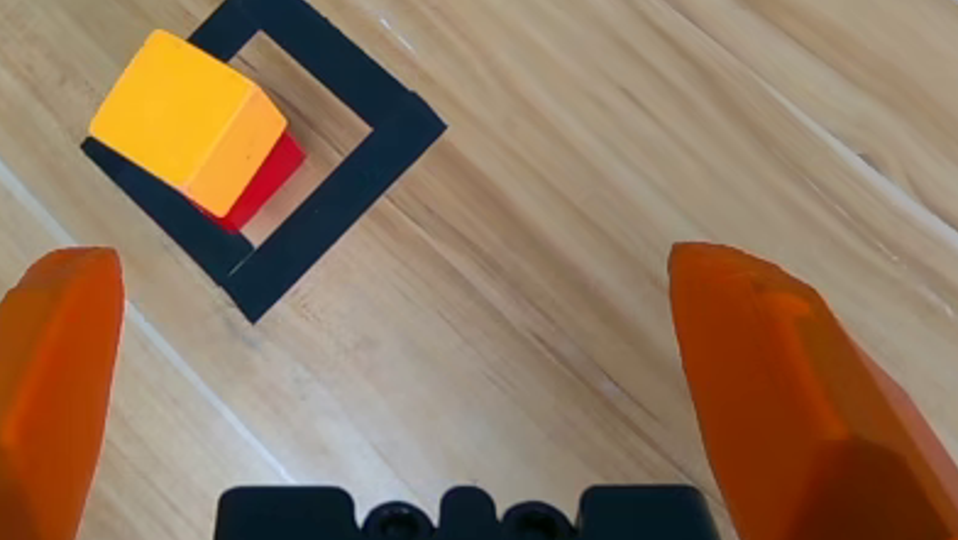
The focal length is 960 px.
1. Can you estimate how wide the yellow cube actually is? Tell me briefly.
Around 0.052 metres across.
